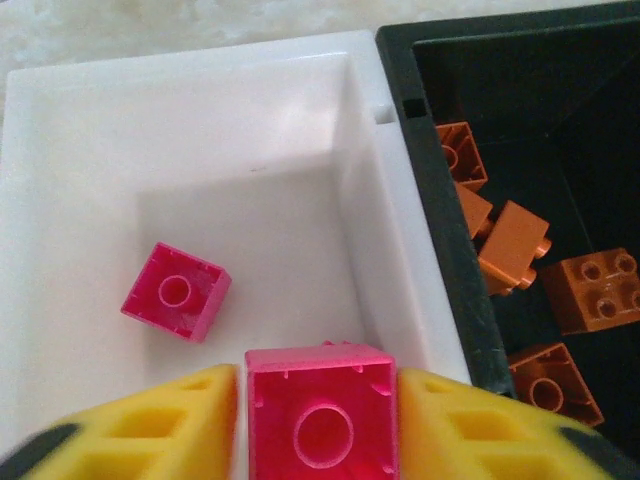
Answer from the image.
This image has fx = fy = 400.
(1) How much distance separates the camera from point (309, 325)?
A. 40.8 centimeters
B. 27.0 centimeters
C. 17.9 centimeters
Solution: C.
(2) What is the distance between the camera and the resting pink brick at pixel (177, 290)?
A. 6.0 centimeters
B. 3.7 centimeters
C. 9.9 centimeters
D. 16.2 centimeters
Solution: D.
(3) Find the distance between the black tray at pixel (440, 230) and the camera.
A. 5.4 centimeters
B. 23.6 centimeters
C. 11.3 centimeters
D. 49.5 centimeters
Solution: C.
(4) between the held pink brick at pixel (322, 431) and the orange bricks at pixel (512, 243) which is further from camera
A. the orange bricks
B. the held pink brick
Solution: A.
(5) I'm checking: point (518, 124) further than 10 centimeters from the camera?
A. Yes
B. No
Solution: A.
